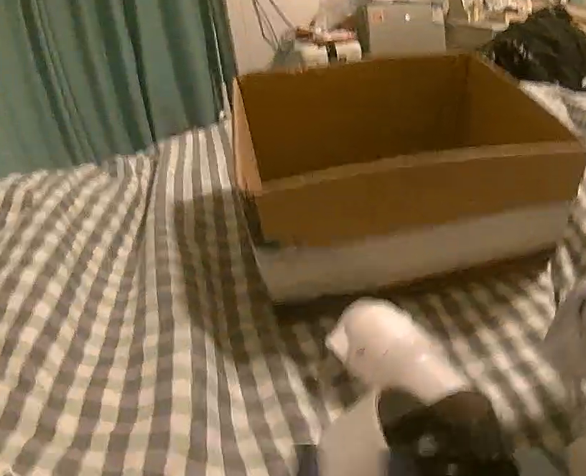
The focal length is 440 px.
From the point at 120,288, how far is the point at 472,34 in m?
2.244

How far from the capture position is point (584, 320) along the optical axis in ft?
0.486

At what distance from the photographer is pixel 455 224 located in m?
0.253

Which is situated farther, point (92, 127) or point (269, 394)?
point (92, 127)

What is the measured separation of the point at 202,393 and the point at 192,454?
0.035 m

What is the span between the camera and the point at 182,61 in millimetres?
2169

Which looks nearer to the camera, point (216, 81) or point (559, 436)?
point (559, 436)

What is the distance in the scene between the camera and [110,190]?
15.05 inches

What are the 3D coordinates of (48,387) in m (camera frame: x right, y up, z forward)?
(-0.121, -0.064, 0.182)

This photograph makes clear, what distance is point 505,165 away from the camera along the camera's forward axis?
9.10 inches

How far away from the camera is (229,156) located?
0.481m

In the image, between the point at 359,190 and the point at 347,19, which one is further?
the point at 347,19

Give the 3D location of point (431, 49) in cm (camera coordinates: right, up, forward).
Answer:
(61.8, 93.8, 192.3)

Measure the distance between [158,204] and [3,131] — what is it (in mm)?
1342

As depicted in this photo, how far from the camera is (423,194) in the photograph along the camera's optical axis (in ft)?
0.776

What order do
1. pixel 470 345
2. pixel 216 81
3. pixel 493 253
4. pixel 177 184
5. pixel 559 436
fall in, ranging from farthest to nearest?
pixel 216 81, pixel 177 184, pixel 493 253, pixel 470 345, pixel 559 436

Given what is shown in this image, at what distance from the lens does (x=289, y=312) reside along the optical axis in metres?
0.289

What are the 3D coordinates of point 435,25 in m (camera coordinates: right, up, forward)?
(0.624, 1.058, 1.875)

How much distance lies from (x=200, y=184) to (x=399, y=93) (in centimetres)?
20.6

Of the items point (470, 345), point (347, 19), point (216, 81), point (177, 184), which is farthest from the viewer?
point (216, 81)

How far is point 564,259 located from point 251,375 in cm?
25.2

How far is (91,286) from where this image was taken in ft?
0.908

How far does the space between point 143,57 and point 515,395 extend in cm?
231.4
